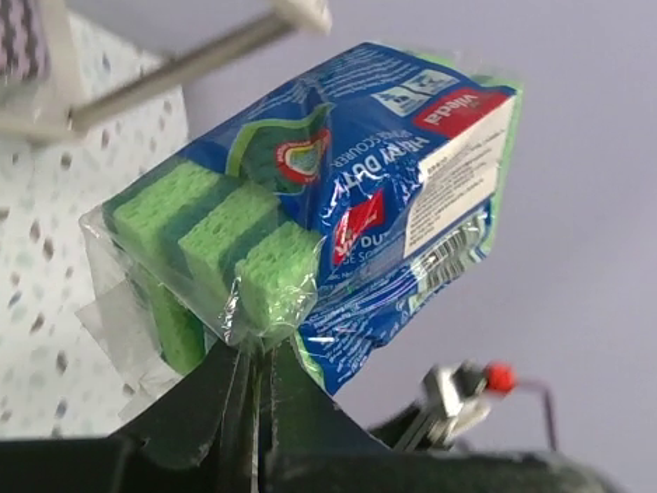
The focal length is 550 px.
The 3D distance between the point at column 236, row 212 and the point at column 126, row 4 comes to seventy-two centimetres.
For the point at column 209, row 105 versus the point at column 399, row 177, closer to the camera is the point at column 399, row 177.
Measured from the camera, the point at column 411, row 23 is seventy-six centimetres away.
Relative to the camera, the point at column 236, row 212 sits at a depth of thirteen centimetres.
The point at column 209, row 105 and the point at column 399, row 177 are eighty-one centimetres apart.
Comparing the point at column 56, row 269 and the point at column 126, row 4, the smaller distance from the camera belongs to the point at column 56, row 269.
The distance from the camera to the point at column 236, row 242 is thirteen centimetres.
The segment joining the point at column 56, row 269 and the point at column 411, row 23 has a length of fifty-six centimetres.
